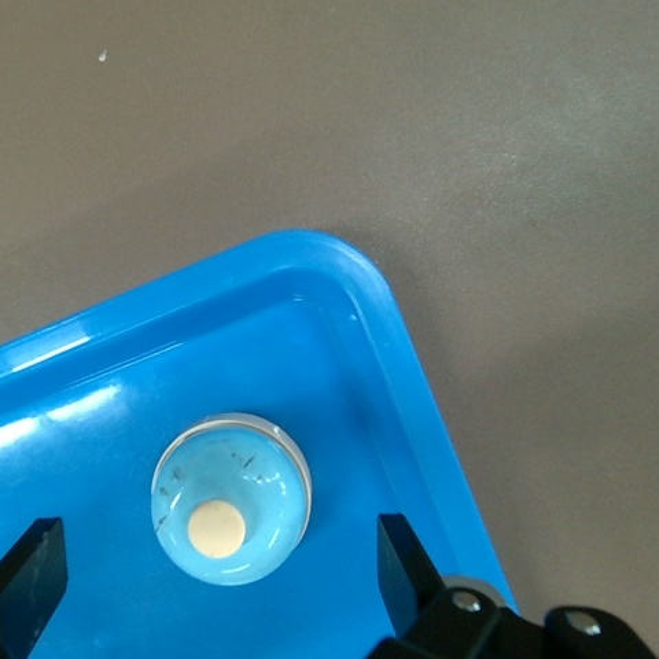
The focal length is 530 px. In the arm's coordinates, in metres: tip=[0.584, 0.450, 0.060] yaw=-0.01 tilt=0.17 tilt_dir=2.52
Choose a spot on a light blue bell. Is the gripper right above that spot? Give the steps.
Light blue bell: at (229, 500)
Going straight down, the gripper lands at: (230, 506)
Gap right in the picture ≈ 0.000 m
Gap up in the picture ≈ 0.001 m
Picture right, in the arm's axes = (cos(yaw), sin(yaw)) = (cos(-0.01), sin(-0.01)) = (1.000, -0.010)
Picture up, in the arm's axes = (-sin(yaw), cos(yaw)) = (0.010, 1.000)
Move = gap right × picture right + gap up × picture up = 0.000 × (1.000, -0.010) + 0.001 × (0.010, 1.000) = (0.000, 0.001) m
New position = tip + move = (0.584, 0.450) + (0.000, 0.001) = (0.584, 0.451) m
Distance to move = √(0.000² + 0.001²) = 0.001 m
Lined up (within 0.02 m)? 0.001 < 0.02, so yes
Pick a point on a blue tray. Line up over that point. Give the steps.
Blue tray: at (389, 316)
Going straight down, the gripper lands at: (230, 506)
Gap right in the picture ≈ 0.055 m
Gap up in the picture ≈ 0.064 m
Picture right, in the arm's axes = (cos(yaw), sin(yaw)) = (cos(-0.01), sin(-0.01)) = (1.000, -0.010)
Picture up, in the arm's axes = (-sin(yaw), cos(yaw)) = (0.010, 1.000)
Move = gap right × picture right + gap up × picture up = 0.055 × (1.000, -0.010) + 0.064 × (0.010, 1.000) = (0.056, 0.063) m
New position = tip + move = (0.584, 0.450) + (0.056, 0.063) = (0.640, 0.513) m
Distance to move = √(0.056² + 0.063²) = 0.084 m
Lined up to begin with (within 0.02 m)? 0.084 ≥ 0.02, so no
